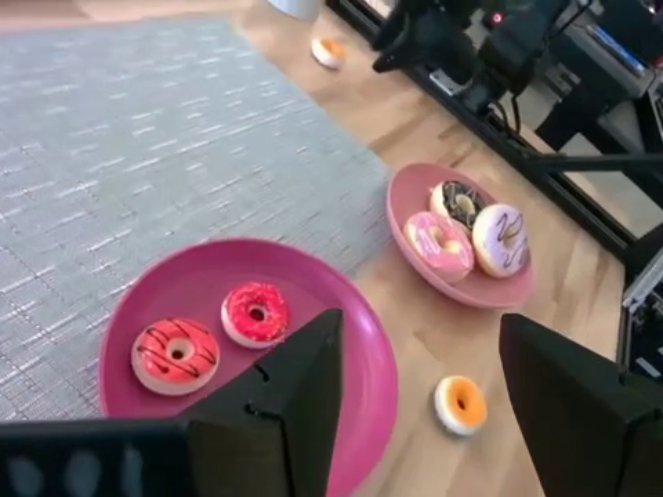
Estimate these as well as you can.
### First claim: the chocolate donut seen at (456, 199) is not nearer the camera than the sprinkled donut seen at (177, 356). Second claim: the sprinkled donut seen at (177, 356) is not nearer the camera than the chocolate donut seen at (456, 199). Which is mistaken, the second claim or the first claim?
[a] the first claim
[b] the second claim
b

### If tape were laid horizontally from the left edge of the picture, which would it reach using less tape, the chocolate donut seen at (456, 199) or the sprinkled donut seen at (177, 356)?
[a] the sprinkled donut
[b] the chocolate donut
a

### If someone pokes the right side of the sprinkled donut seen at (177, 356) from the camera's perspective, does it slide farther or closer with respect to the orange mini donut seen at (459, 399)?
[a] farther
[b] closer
a

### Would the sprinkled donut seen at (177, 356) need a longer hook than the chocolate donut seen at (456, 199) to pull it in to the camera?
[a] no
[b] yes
a

